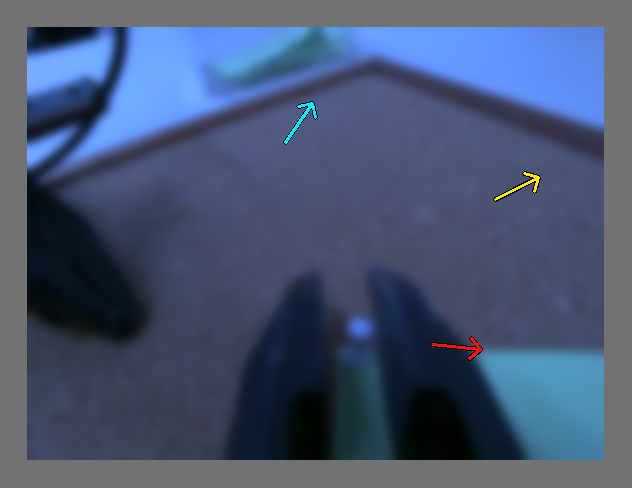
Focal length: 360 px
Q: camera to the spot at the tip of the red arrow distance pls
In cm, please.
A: 10
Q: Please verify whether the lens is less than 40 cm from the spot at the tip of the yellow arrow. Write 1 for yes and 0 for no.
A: 1
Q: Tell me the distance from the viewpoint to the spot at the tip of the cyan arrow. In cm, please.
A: 22
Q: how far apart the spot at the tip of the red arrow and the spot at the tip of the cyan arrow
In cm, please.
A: 18
